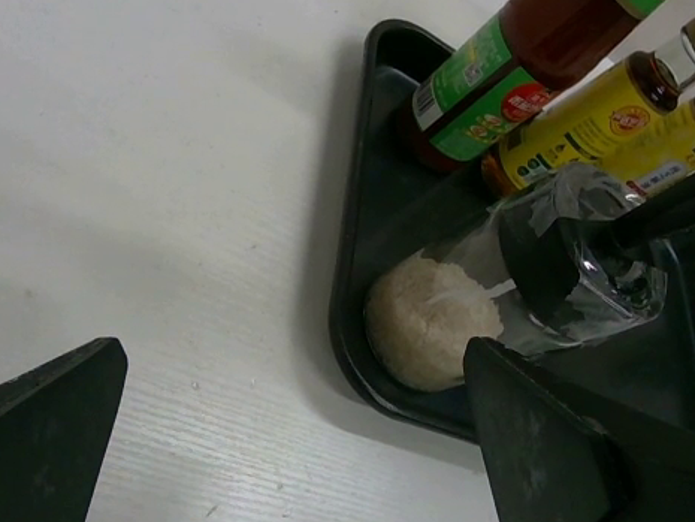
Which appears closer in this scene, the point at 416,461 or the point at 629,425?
the point at 629,425

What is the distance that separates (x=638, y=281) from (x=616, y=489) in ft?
0.477

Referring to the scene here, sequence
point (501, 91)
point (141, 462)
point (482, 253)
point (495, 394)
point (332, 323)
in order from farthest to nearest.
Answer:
point (501, 91) → point (332, 323) → point (482, 253) → point (141, 462) → point (495, 394)

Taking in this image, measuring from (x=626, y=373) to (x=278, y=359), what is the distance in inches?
9.99

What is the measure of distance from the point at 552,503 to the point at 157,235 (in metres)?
0.183

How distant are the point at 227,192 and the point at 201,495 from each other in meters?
0.130

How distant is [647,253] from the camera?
21.5cm

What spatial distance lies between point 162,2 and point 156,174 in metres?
0.099

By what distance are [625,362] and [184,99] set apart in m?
0.316

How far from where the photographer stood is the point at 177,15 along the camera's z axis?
287 millimetres

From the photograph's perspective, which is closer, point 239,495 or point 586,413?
point 586,413

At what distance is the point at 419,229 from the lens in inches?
12.79

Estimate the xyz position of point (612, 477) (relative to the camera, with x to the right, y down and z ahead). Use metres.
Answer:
(0.035, 0.029, 0.078)

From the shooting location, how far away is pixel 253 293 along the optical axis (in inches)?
9.77

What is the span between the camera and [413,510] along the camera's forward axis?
0.823 ft

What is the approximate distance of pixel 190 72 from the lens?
27.7 cm

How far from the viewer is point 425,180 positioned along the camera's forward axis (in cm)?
34.5

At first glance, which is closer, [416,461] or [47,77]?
[47,77]

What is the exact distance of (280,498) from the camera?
21.8 centimetres

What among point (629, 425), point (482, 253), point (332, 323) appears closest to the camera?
point (629, 425)

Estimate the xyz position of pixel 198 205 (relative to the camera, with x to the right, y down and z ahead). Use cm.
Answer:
(-6.5, -2.4, 25.0)

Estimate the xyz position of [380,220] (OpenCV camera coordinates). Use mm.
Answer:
(17, -21, 310)

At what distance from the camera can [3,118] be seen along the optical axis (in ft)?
0.707
